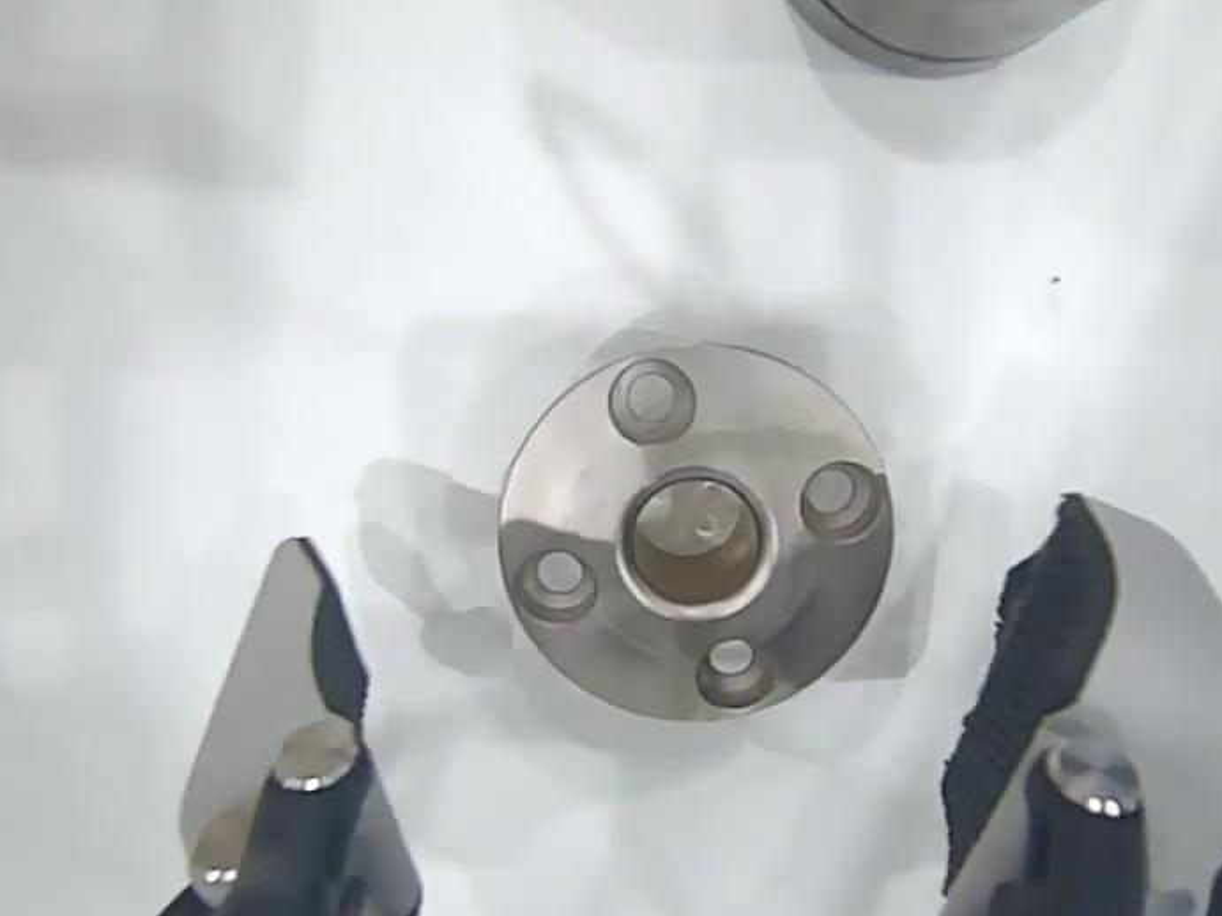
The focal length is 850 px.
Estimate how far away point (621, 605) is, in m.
0.112
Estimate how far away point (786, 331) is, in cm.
13.2
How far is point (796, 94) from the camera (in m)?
0.123
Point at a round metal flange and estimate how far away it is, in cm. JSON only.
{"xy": [697, 508], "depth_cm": 11.0}
